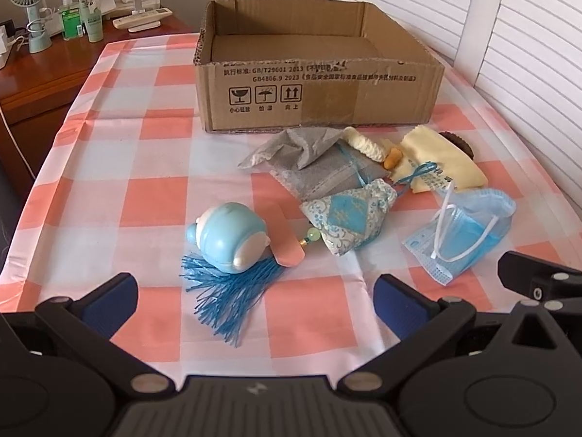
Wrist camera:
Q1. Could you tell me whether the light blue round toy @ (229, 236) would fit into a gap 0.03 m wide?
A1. no

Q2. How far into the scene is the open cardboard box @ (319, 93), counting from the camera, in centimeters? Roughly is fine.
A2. about 34 cm

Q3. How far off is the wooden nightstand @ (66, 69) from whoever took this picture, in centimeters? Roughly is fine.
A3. about 60 cm

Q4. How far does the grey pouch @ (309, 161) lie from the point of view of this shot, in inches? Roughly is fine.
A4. about 12 in

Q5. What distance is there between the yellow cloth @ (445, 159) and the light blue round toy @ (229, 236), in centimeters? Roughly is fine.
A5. about 23 cm

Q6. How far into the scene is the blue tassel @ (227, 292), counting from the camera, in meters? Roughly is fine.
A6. about 0.24 m

